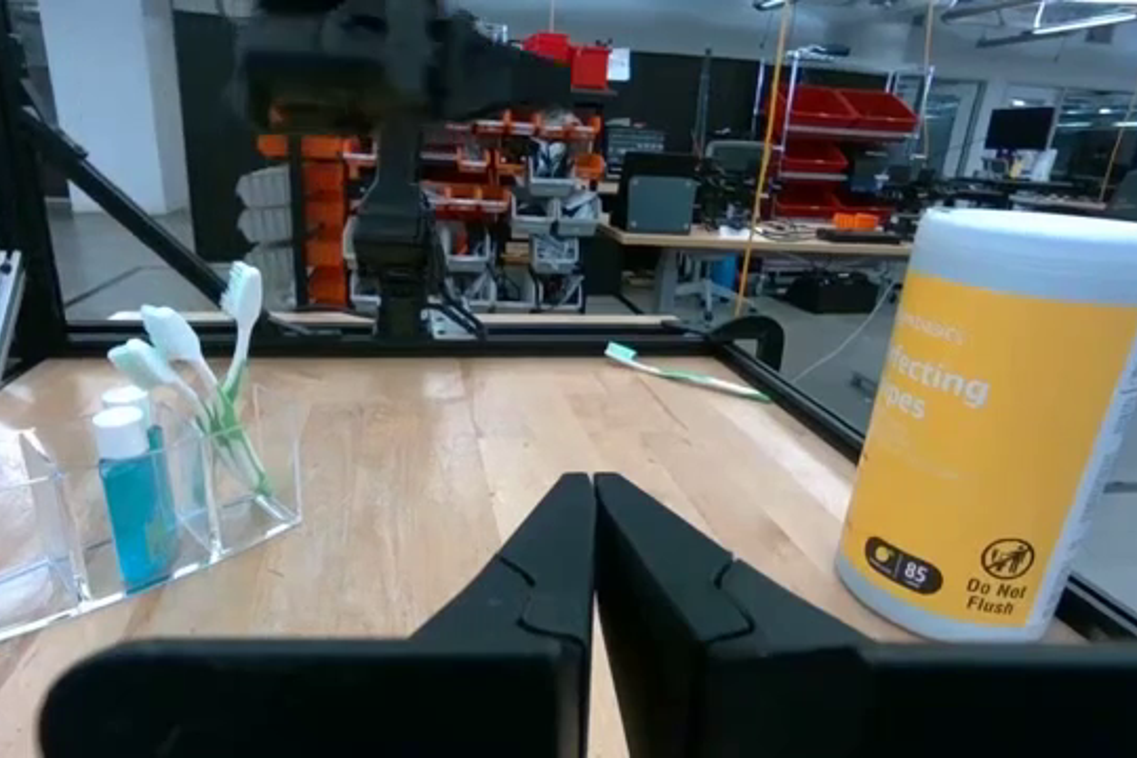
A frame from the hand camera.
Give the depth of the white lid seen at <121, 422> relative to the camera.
Depth: 0.33 meters.

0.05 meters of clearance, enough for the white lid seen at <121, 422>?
Yes

